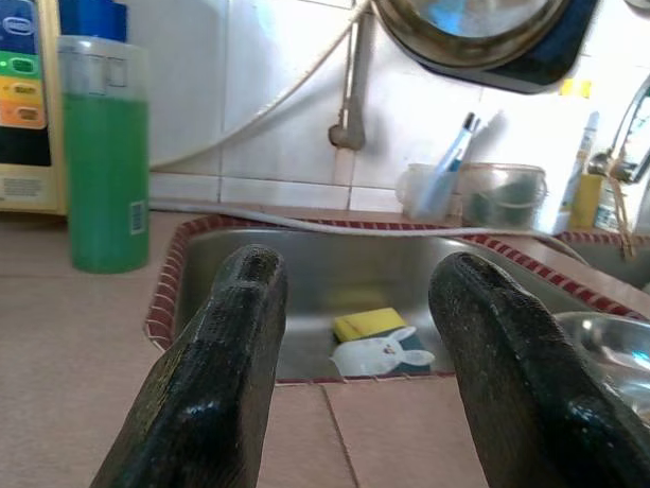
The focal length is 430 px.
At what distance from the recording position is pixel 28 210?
0.373 m

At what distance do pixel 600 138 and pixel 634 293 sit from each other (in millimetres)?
399

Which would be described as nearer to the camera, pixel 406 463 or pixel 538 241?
pixel 406 463

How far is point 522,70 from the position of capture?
0.603 meters

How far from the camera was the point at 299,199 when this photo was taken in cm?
61.4

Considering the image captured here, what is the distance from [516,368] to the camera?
64mm

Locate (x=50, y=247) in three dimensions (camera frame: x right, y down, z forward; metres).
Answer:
(-0.232, 0.003, 0.359)

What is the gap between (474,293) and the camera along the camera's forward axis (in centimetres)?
8.3

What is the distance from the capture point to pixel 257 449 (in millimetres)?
72

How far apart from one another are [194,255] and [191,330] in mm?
405

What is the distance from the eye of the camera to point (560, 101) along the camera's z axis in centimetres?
61.0

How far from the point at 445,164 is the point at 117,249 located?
0.438m

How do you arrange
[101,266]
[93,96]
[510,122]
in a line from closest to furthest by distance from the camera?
[93,96] < [101,266] < [510,122]

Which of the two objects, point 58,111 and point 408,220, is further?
point 408,220

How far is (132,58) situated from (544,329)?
1.078ft

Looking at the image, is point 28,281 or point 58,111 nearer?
point 28,281

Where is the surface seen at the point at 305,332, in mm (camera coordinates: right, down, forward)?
(-25, 116, 561)

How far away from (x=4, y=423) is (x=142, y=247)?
0.583ft

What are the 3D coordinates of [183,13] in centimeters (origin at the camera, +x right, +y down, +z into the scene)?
(-17.0, -27.7, 50.6)

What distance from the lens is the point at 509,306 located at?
0.074 m

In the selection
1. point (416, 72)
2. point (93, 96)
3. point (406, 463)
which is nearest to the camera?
point (406, 463)

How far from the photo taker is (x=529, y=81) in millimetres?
621
